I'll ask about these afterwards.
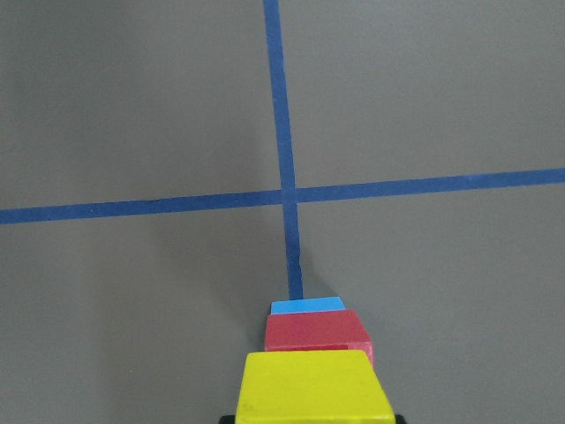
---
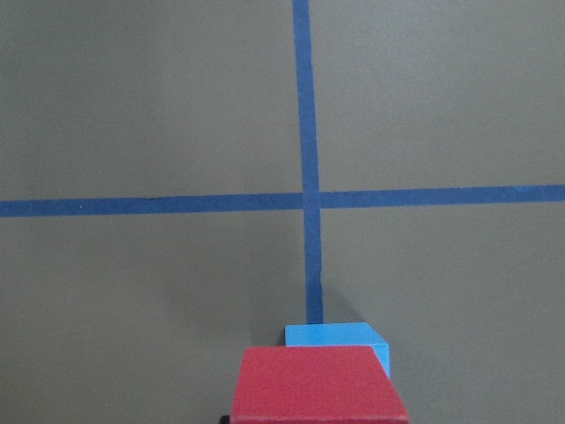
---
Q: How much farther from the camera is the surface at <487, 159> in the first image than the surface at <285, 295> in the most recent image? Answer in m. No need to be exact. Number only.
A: 0.04
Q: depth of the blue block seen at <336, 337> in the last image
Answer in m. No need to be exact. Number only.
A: 0.21
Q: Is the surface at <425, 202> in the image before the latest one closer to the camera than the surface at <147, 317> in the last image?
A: No.
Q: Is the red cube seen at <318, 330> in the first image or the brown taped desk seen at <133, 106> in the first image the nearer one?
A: red cube
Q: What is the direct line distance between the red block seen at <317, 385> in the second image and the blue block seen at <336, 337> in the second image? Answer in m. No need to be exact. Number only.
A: 0.08
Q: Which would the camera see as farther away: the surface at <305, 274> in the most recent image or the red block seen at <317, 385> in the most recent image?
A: surface at <305, 274> in the most recent image
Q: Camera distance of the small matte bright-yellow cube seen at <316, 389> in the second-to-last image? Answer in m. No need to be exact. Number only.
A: 0.15
